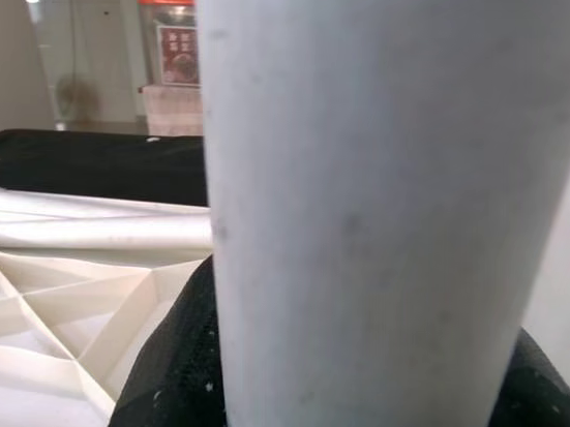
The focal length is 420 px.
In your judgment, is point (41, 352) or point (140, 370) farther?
point (41, 352)

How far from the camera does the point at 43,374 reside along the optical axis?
311 millimetres

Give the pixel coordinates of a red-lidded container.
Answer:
(171,55)

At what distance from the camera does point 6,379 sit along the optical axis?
1.021 feet

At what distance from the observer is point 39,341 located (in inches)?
14.13

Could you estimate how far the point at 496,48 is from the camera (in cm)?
4.4

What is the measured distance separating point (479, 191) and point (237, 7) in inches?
1.39

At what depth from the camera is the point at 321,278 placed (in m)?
0.05

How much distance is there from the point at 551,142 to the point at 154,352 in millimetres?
61

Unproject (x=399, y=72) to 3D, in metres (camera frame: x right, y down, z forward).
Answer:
(0.012, -0.015, 0.045)

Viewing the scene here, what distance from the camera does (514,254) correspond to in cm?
5.6

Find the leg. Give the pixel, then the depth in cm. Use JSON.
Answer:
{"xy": [388, 200], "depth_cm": 5.0}

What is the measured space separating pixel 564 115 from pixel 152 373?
0.207 feet

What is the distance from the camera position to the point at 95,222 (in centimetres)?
51.4

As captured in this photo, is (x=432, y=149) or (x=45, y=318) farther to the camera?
(x=45, y=318)

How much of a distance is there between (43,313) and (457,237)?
420mm

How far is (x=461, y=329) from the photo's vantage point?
5.8 cm

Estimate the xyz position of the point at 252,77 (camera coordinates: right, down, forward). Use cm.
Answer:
(-0.4, -1.6, 4.8)
